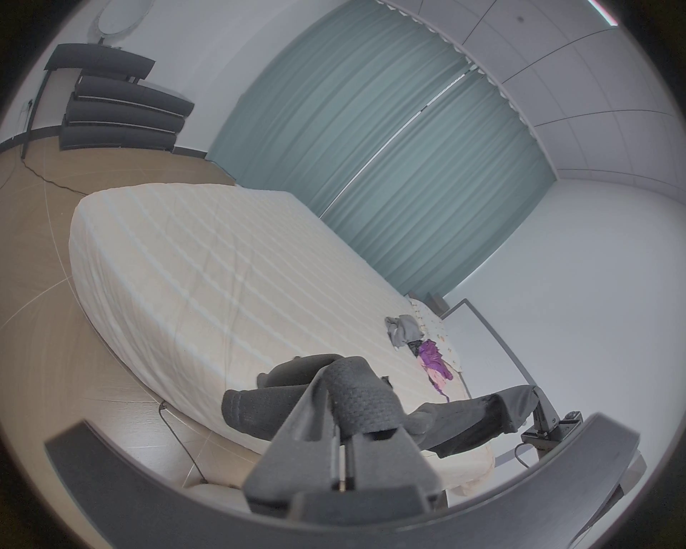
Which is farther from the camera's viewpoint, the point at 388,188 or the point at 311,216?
the point at 388,188

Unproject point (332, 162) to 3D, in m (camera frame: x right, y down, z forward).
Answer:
(-0.092, -1.093, 1.630)

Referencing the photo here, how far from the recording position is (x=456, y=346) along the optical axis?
1.413m

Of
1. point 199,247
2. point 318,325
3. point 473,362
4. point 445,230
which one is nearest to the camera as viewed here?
point 199,247

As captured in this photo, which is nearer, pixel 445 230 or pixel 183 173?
pixel 183 173

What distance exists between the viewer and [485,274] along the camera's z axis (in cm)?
169.1

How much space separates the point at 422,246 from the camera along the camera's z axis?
73.26 inches

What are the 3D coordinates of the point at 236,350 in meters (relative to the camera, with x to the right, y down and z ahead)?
(-0.206, 0.149, 0.316)

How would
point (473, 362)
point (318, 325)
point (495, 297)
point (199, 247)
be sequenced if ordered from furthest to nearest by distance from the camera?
point (495, 297), point (473, 362), point (318, 325), point (199, 247)

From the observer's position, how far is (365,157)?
1.580 metres

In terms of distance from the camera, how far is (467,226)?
1.717 metres

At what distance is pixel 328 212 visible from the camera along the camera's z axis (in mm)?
1827

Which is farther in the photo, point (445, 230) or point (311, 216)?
point (445, 230)

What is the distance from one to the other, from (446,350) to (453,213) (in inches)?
52.92

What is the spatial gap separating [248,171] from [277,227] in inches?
58.33

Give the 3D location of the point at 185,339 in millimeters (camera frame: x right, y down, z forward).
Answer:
(-282, 117, 260)

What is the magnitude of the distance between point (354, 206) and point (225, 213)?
1.386m

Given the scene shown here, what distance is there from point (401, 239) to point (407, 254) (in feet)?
0.575

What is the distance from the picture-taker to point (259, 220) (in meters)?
0.749

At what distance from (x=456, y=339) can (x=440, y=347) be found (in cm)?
45.3

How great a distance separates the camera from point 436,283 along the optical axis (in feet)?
6.627

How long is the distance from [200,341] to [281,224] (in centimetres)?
70.4

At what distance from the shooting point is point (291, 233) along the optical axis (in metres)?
0.895
